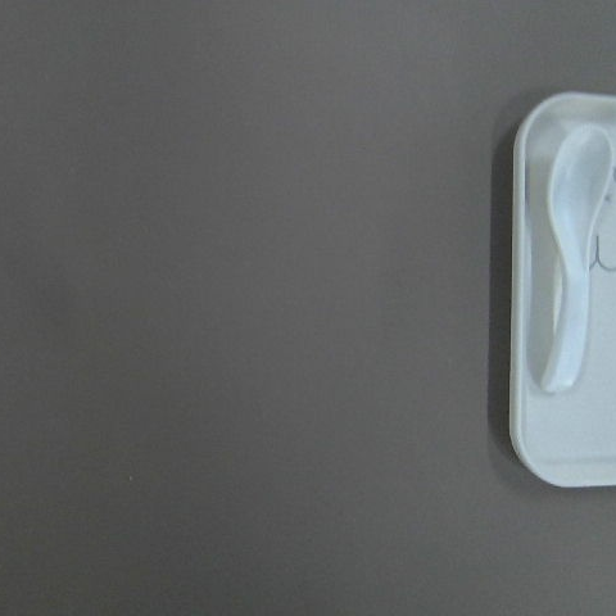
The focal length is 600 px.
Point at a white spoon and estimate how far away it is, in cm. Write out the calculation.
Position in the image: (581, 167)
Edge pixels: (548, 392), (587, 126)
Span in pixels = √((587 − 548)² + (392 − 126)²) = 269 px
Physical span ≈ 14.4 cm
Depth = focal length × physical span ÷ span in pixels = 600 × 14.4 ÷ 269 = 32.1 cm
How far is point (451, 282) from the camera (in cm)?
32.7
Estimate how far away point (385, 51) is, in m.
0.32
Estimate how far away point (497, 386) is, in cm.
33.1
